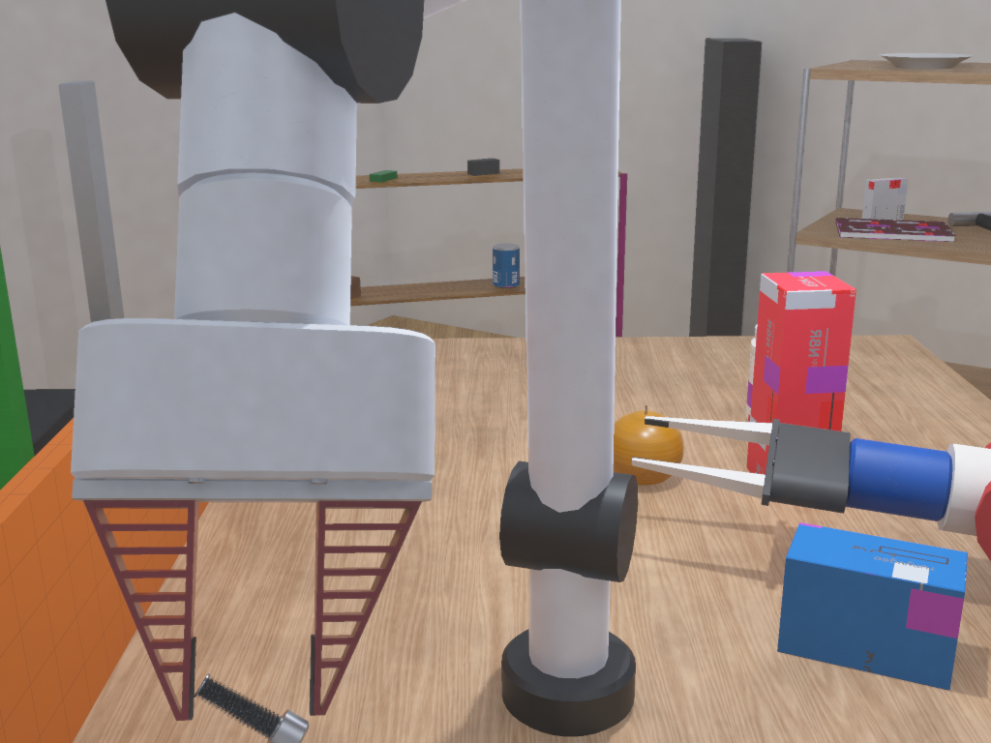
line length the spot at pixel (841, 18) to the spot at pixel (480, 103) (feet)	4.7
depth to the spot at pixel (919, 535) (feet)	3.2
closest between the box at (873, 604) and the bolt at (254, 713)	bolt
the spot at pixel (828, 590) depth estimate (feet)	2.6
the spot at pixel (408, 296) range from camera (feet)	9.3
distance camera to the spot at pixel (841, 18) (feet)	11.4
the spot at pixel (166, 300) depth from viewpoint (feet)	12.2
